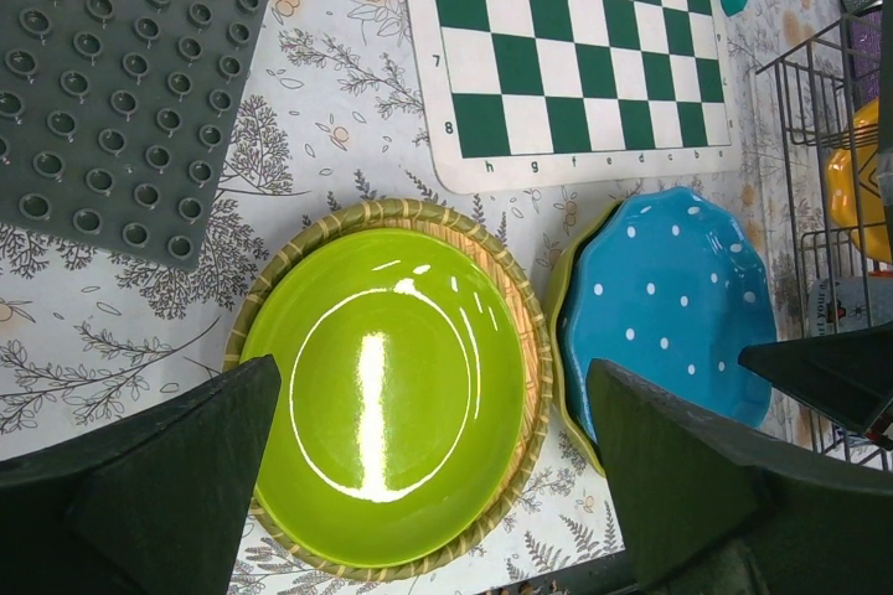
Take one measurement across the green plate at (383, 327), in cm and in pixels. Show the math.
True size ≈ 14.9 cm
Opposite edges: (369, 231), (403, 563)
Apparent size = √((403 − 369)² + (563 − 231)²) = 334 px
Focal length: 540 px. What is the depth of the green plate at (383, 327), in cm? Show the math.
Depth = focal length × true size ÷ apparent size = 540 × 14.9 ÷ 334 = 24.1 cm
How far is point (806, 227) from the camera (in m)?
0.540
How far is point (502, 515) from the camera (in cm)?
28.1
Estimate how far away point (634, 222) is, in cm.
33.6
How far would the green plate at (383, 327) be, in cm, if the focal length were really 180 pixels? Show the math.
Depth = focal length × true size ÷ apparent size = 180 × 14.9 ÷ 334 = 8.0 cm
